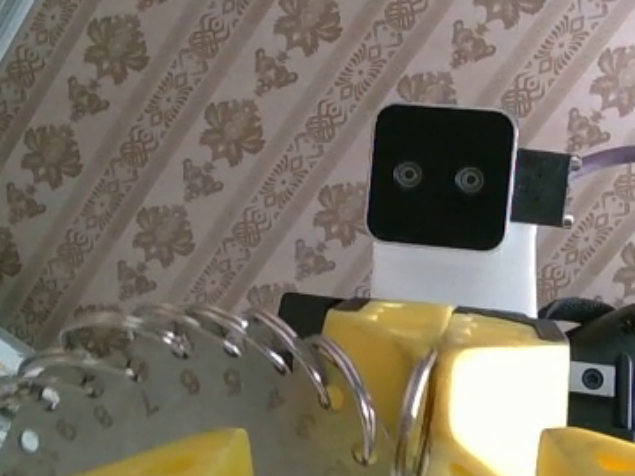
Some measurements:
please estimate depth for the spot at pixel <463, 97>
Answer: The depth is 25.8 inches.
Estimate the camera's range to the spot at pixel <306, 178>.
Answer: The spot at pixel <306, 178> sits about 27.6 inches away.
the spot at pixel <591, 344> further from lens than the spot at pixel <355, 44>
Yes or no?
Answer: No.
what's the gap in depth from the spot at pixel <242, 355> to the spot at pixel <343, 260>
Answer: 23.9 inches.
Check: the spot at pixel <627, 50> nearer than 20 inches to camera? Yes or no?
Answer: No.
